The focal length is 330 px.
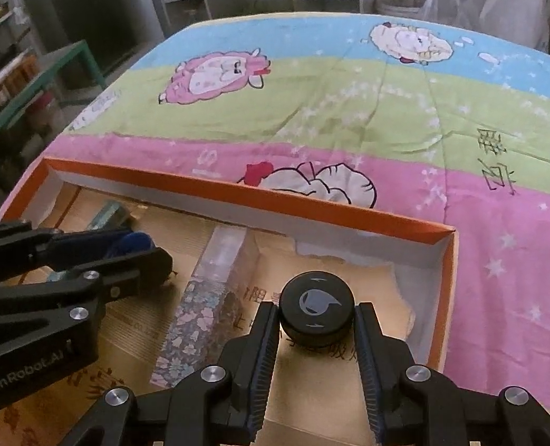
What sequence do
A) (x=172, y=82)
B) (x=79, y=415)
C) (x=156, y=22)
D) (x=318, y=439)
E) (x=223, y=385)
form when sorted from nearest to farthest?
(x=223, y=385) → (x=318, y=439) → (x=79, y=415) → (x=172, y=82) → (x=156, y=22)

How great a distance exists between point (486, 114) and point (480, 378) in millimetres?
189

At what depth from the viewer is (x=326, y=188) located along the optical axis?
0.591 ft

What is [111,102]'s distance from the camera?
32.3 cm

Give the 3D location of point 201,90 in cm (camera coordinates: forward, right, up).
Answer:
(28.2, -7.1, 12.3)

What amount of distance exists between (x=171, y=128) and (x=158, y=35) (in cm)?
264.7

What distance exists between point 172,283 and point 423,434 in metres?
0.138

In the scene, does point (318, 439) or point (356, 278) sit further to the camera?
point (356, 278)

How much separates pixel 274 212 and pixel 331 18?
31.8 centimetres

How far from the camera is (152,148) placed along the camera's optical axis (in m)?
0.242

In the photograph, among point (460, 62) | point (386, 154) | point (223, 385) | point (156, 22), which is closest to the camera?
point (223, 385)

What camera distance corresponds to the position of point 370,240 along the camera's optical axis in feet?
0.444

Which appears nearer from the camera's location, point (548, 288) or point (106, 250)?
point (548, 288)

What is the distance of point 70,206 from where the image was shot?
0.223m

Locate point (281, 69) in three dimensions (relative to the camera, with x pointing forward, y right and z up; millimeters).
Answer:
(275, 3, 140)

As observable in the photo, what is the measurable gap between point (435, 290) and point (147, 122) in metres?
0.264

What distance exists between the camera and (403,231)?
125mm

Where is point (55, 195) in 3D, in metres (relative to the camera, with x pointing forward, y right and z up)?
(0.237, -0.193, 0.024)

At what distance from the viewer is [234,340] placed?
0.324ft

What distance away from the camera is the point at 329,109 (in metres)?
0.223

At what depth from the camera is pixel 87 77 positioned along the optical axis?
2.018 meters

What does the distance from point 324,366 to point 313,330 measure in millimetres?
20

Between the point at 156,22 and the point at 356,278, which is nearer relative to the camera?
the point at 356,278
